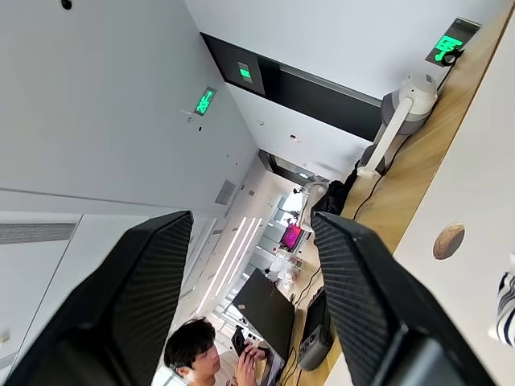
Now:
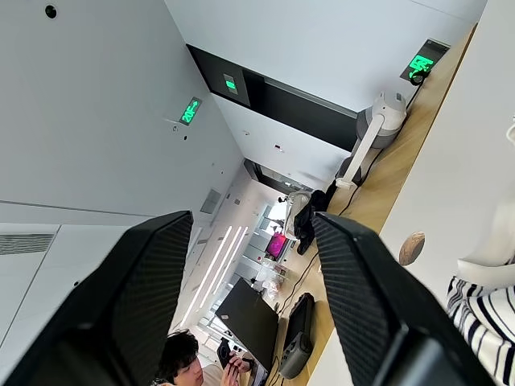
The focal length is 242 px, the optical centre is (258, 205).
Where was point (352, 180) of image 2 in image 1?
[376, 169]
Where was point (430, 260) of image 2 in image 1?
[471, 253]
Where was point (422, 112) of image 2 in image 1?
[455, 94]
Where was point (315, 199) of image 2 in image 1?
[334, 190]
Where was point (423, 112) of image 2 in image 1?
[457, 95]
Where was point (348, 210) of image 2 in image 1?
[370, 201]
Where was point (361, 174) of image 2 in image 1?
[385, 162]
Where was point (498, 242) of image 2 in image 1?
out of view
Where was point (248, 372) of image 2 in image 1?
[263, 360]
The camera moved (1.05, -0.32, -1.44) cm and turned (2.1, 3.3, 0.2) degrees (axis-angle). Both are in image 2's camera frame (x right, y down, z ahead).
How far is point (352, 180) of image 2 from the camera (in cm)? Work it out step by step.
In image 1: (376, 169)
Lens distortion: small
Without the rotation = (376, 169) rotated by (-2.1, -3.3, -0.2) degrees = (359, 178)
Disparity in x = 359 - 352 = 7 px, too small to triangulate
Depth ≈ 73.4 cm
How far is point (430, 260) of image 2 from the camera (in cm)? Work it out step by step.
In image 1: (471, 253)
Lens distortion: small
Without the rotation = (471, 253) rotated by (-2.1, -3.3, -0.2) degrees = (449, 259)
Disparity in x = 449 - 430 = 19 px
Pixels from centre = 449 - 258 = 191 px
Depth = (focal length · move right - pixels from centre · move ahead) / disparity = (242 · 1.05 - 191 · (-1.44)) / 19 = (254.1 - (-275.04)) / 19 = 529.14 / 19 = 27.8 cm
